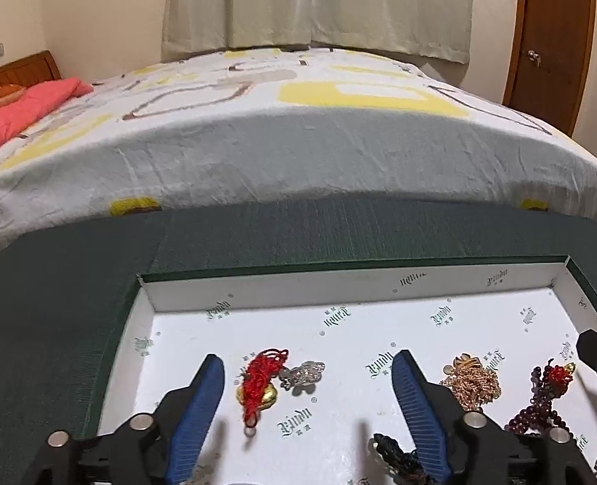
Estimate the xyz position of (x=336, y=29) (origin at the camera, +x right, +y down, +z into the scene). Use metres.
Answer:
(0.180, -1.112, 1.328)

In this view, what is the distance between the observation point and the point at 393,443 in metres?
0.117

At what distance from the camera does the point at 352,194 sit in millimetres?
360

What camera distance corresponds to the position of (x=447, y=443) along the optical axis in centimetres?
6.1

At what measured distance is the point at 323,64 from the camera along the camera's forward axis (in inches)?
30.73

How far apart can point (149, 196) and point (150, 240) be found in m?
0.091

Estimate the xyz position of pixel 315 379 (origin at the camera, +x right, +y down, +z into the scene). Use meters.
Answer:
(0.009, 0.074, 0.158)

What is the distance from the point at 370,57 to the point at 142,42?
1.242m

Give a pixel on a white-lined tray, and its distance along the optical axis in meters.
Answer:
(356, 286), 0.191 meters

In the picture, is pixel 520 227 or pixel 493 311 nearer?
pixel 493 311

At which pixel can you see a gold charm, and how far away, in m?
(259, 388), 0.141 m

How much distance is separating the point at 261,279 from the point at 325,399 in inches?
3.12

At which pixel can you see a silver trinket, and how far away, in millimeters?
[302,375], 159 millimeters

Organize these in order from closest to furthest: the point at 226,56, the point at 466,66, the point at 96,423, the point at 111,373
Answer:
the point at 96,423, the point at 111,373, the point at 226,56, the point at 466,66

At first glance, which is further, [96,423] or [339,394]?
[339,394]

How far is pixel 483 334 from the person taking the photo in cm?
17.4

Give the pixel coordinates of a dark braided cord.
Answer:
(412, 479)

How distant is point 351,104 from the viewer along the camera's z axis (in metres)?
0.340

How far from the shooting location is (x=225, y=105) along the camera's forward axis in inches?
15.05

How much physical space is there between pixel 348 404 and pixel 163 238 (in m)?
0.237

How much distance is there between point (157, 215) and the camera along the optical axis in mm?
336

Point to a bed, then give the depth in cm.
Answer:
[305,144], 34.3 cm
